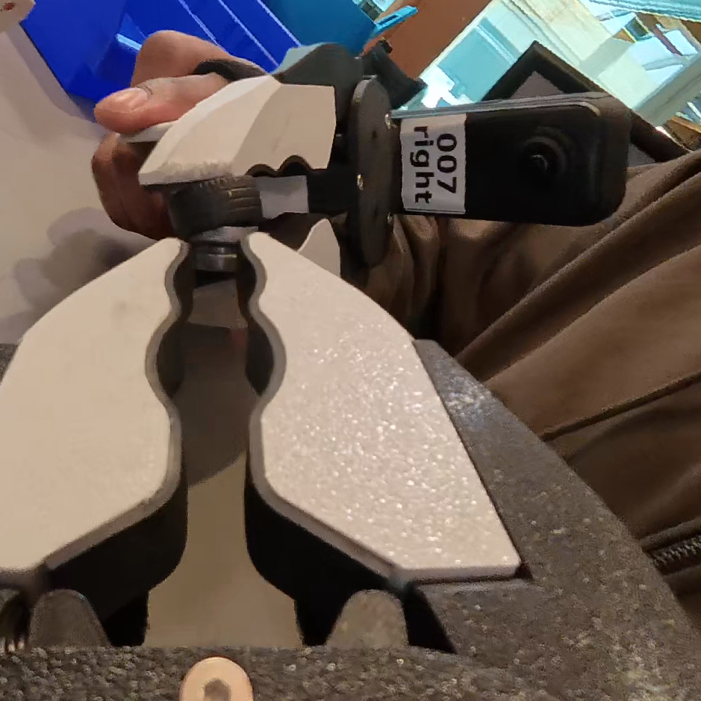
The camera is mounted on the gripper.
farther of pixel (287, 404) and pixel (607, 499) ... pixel (607, 499)
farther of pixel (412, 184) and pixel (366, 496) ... pixel (412, 184)
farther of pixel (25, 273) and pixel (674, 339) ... pixel (674, 339)
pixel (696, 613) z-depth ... 24.0 cm
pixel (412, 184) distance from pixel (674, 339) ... 13.7 cm
